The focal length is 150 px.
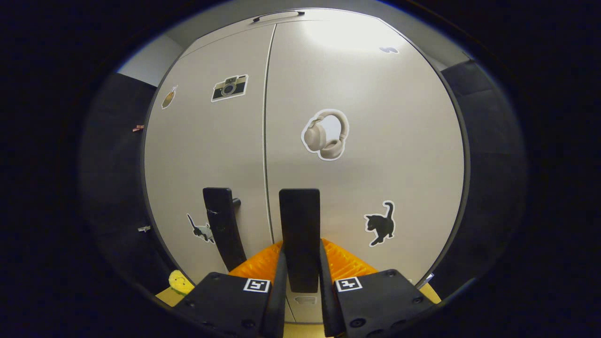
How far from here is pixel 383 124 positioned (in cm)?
17.9

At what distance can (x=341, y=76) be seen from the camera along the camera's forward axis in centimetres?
17.6

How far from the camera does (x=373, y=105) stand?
6.98 inches
